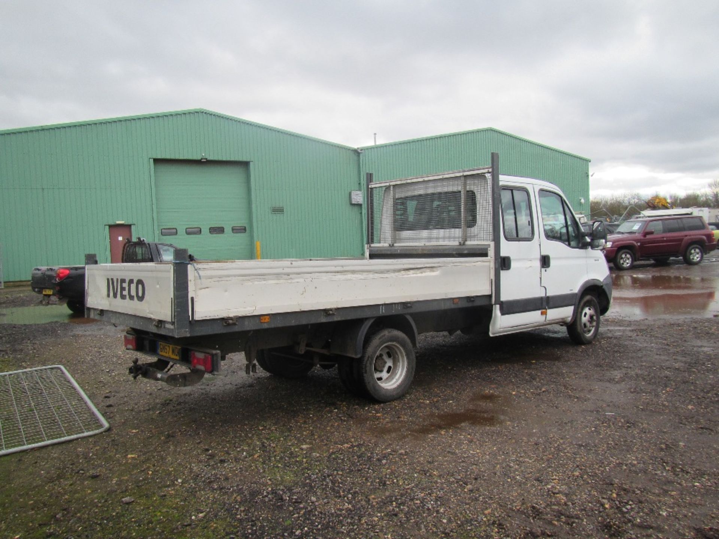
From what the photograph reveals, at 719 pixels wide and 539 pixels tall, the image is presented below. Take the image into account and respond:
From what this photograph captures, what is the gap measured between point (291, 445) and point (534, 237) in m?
4.16

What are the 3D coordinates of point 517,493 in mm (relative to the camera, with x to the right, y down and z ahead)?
(1032, 1463, 3516)

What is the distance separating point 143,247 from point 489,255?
9.65 m

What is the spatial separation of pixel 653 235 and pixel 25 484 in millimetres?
21158

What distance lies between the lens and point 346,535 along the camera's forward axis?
10.1ft

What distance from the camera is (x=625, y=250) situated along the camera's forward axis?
19.9 metres

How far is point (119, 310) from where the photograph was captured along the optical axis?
461cm

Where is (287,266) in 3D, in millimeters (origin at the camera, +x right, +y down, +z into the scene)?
(-605, -27, 4539)

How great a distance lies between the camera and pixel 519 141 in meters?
25.9

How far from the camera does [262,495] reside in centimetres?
356

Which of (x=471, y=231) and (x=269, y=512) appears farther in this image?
(x=471, y=231)

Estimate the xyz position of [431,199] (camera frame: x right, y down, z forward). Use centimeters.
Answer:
(95, -92, 704)

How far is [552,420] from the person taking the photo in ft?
15.9

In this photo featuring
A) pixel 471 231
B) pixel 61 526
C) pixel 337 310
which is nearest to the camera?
pixel 61 526

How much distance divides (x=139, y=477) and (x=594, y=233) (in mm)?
6573

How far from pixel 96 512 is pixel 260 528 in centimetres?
110

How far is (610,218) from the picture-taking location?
46.5 meters

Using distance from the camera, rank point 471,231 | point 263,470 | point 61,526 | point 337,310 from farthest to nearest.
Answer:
point 471,231, point 337,310, point 263,470, point 61,526

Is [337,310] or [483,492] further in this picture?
[337,310]

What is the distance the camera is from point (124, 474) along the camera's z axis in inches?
155

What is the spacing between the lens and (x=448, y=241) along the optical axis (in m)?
6.78

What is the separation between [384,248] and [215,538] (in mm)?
4891

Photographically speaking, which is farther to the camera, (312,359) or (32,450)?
(312,359)
